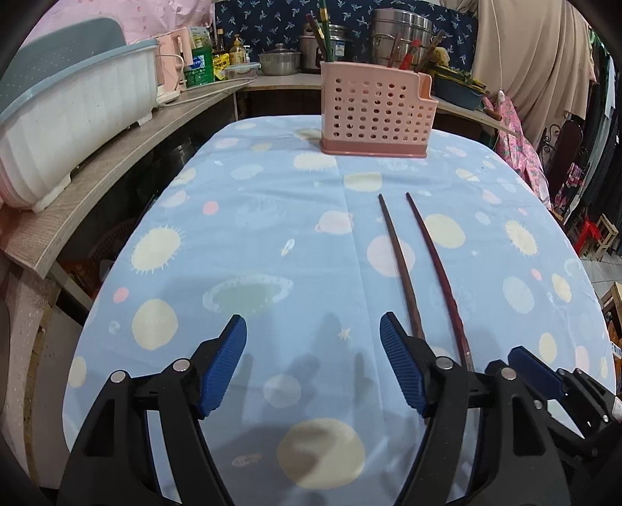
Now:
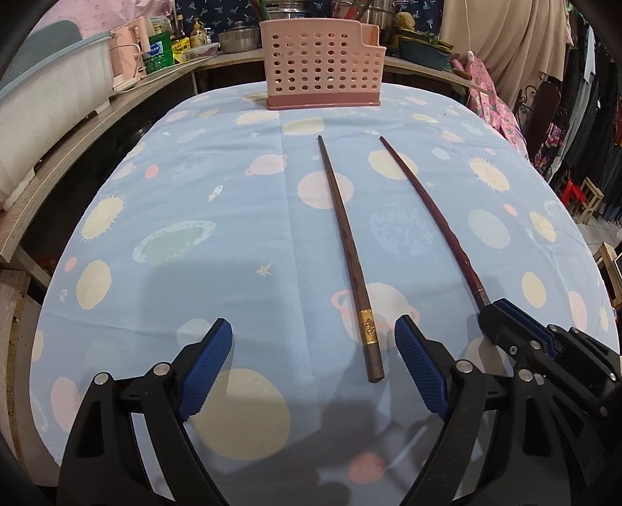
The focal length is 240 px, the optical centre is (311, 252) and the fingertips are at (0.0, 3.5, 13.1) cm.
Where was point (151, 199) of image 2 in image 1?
[214, 240]
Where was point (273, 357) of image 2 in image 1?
[348, 409]
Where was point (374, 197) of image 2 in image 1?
[432, 266]
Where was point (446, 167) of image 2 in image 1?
[487, 233]
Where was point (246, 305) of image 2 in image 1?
[327, 365]
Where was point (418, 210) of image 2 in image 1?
[465, 280]
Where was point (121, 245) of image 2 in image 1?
[185, 288]
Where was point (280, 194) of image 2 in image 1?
[351, 258]
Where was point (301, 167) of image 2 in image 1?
[367, 229]
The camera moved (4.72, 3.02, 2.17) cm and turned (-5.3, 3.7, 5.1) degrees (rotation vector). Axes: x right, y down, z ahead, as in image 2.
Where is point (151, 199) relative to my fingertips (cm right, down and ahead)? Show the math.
Match in image 1: (214, 240)
Lens distortion: too large to triangulate
Depth ≈ 19.4 cm
Right of the camera ≈ -15.9 cm
Down from the camera ≈ -5.2 cm
From the fingertips = (right, down, depth) - fingertips = (-15.9, -5.2, 19.4) - (0.0, 3.5, 13.1) = (-15.9, -8.7, 6.3) cm
Between the fingers? no
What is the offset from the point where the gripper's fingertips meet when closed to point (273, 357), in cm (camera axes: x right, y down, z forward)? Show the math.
Match in image 1: (348, 409)
Lens distortion: too large to triangulate
Depth ≈ 11.7 cm
Right of the camera ≈ -2.0 cm
Down from the camera ≈ 5.6 cm
From the fingertips = (right, down, depth) - fingertips = (-2.0, 5.6, 11.7) - (0.0, 3.5, 13.1) = (-2.0, 2.1, -1.4) cm
Between the fingers? maybe
